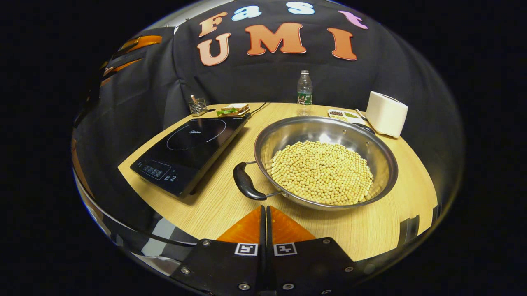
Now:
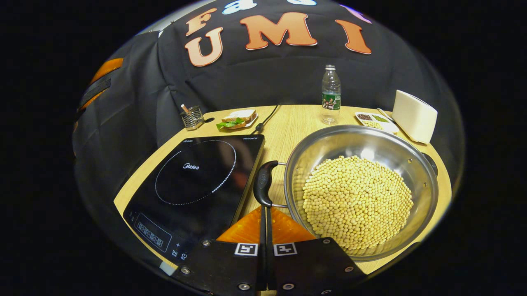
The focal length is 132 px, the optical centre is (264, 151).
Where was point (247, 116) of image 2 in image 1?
[240, 107]
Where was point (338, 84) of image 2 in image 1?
[310, 85]
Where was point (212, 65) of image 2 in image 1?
[218, 65]
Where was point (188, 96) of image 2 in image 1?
[195, 90]
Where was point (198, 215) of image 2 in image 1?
[194, 152]
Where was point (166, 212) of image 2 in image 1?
[173, 154]
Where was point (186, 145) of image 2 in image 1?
[192, 122]
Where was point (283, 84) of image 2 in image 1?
[274, 86]
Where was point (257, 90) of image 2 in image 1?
[253, 89]
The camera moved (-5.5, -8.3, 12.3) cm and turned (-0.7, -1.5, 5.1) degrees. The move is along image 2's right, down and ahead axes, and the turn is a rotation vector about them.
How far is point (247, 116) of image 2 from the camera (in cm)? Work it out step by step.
Match in image 1: (240, 107)
Lens distortion: too large to triangulate
Depth by eye ≈ 40.7 cm
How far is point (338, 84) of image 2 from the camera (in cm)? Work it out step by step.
Match in image 1: (310, 85)
Lens distortion: too large to triangulate
Depth by eye ≈ 28.8 cm
